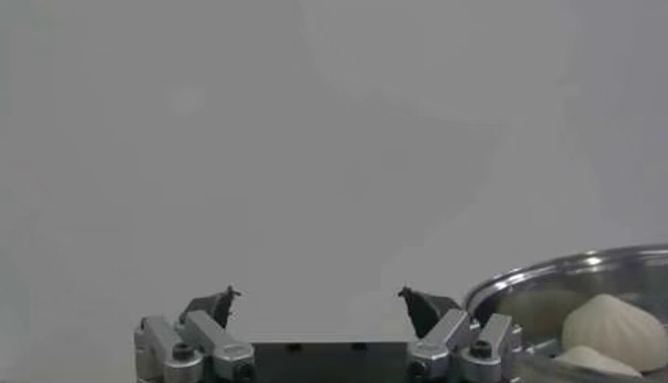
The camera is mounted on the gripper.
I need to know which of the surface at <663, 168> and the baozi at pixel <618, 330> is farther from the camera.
surface at <663, 168>
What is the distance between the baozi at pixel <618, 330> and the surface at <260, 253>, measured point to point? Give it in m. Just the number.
0.407
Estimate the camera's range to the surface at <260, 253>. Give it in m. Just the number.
0.615
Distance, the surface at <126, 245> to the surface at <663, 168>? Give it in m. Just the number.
0.739
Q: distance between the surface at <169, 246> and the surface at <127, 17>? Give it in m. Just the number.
0.314
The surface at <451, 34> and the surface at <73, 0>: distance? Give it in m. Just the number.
0.505
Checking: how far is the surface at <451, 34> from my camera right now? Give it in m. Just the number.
0.608
